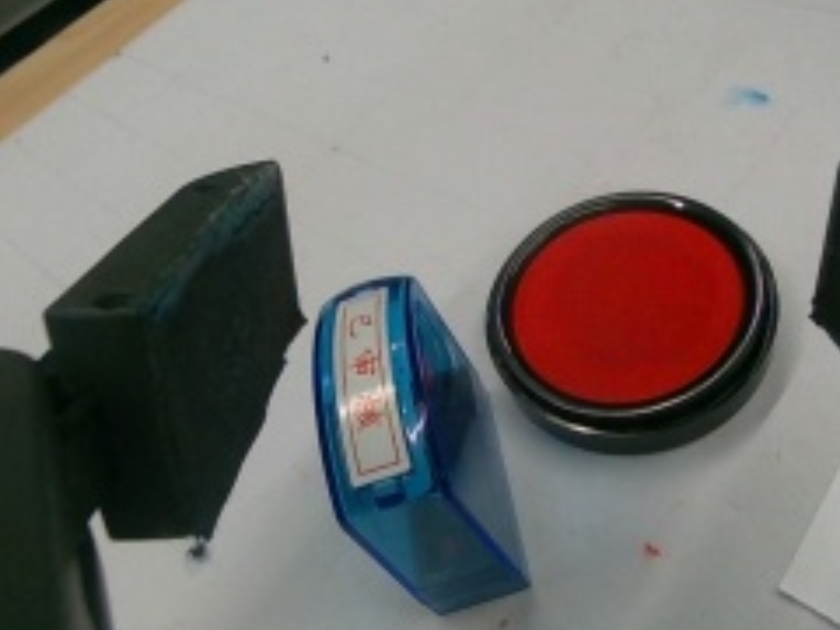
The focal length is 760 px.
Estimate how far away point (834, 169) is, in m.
0.207
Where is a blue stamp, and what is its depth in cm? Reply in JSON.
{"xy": [418, 442], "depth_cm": 12.3}
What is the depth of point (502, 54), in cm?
27.3
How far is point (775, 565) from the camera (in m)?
0.151
